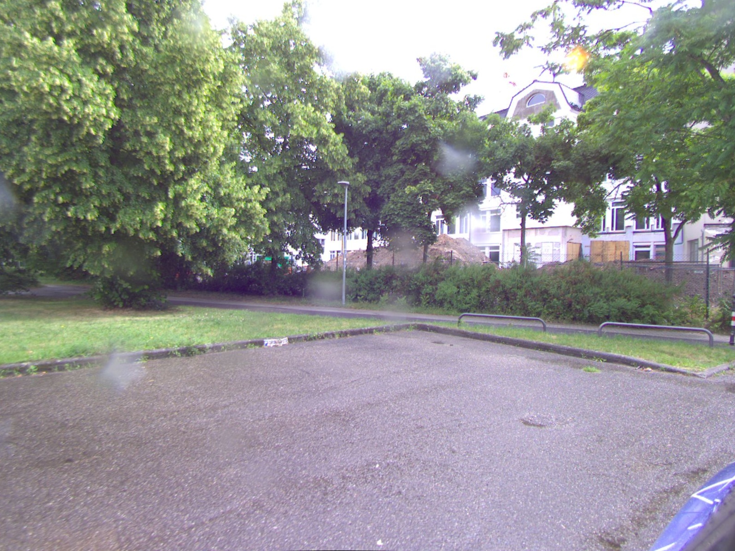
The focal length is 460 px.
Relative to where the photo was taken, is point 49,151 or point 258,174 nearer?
point 49,151

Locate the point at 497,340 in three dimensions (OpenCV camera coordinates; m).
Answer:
(2.62, 1.27, 9.44)

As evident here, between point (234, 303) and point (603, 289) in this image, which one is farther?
point (234, 303)

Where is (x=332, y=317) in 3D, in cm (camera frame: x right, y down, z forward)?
(-99, 112, 1282)

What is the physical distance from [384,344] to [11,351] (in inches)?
239

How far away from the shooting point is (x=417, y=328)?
10991 mm

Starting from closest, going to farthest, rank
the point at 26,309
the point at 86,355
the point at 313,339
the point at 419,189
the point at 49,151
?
the point at 86,355 < the point at 313,339 < the point at 49,151 < the point at 26,309 < the point at 419,189

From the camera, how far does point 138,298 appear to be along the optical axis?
1316 centimetres

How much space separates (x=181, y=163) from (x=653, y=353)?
1114cm

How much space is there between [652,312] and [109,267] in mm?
14740

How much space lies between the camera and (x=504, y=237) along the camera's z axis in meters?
50.2

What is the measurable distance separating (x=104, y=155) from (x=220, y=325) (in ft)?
17.5

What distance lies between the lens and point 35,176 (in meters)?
10.4

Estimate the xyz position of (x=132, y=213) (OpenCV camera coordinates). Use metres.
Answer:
(-5.95, -1.52, 11.20)

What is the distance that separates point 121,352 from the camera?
271 inches

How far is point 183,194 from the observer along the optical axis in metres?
11.6

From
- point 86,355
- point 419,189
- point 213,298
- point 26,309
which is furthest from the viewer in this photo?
point 213,298

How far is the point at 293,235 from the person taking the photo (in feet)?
60.7

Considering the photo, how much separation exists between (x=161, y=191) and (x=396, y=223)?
848 centimetres

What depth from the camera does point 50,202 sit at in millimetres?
10618

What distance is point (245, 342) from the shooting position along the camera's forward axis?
26.8 feet

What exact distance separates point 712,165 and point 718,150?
94 centimetres

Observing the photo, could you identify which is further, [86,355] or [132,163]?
[132,163]
